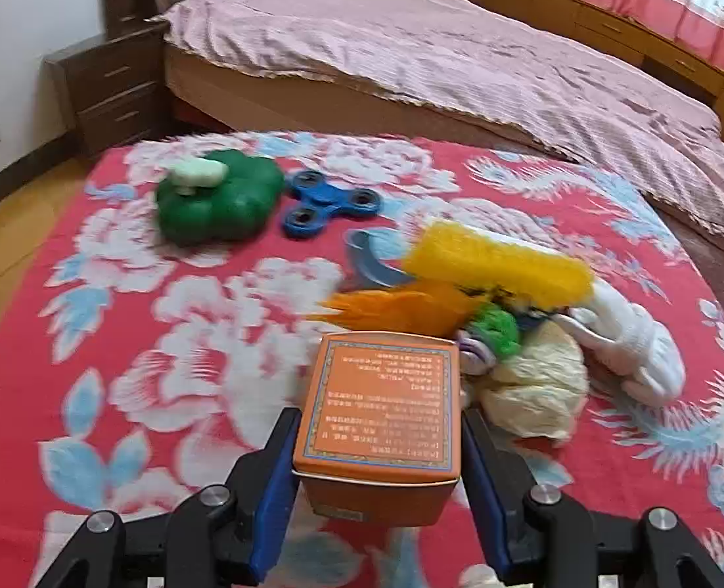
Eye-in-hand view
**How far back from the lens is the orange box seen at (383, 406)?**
Close to 10.8 cm.

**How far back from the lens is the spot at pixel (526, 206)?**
Close to 30.8 cm.

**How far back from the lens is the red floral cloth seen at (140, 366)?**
Close to 18.2 cm.

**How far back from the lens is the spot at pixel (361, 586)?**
Close to 12.5 cm.

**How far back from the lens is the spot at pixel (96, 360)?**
Close to 18.1 cm.

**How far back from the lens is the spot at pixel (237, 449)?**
Close to 16.0 cm.

